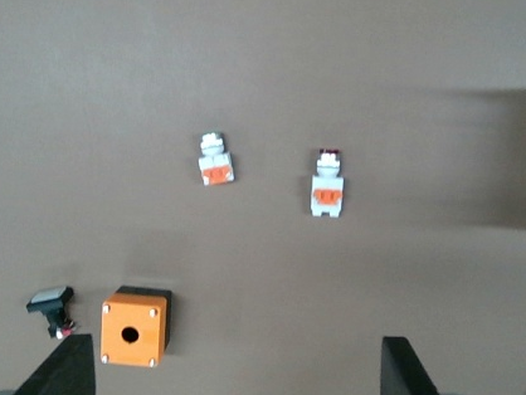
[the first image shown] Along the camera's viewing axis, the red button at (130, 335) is 0.610m out.
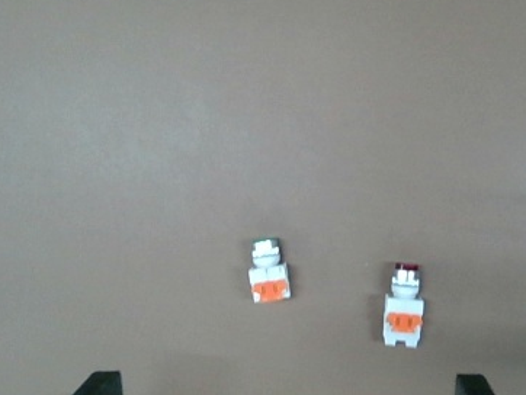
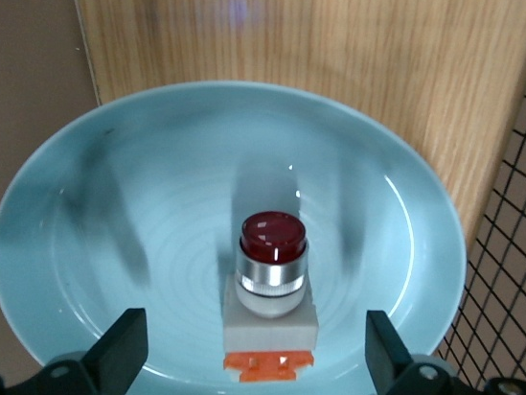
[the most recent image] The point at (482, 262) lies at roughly 0.162m from the camera.
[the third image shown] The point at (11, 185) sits 0.120m from the camera.
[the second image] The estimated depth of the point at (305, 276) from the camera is 0.593m.
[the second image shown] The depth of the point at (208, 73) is 0.605m.
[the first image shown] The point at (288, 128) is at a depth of 0.613m.
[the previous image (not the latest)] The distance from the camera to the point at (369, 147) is 0.584m.
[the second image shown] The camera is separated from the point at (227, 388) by 0.603m.
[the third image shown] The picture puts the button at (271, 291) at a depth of 0.133m.
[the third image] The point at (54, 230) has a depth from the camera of 0.146m.
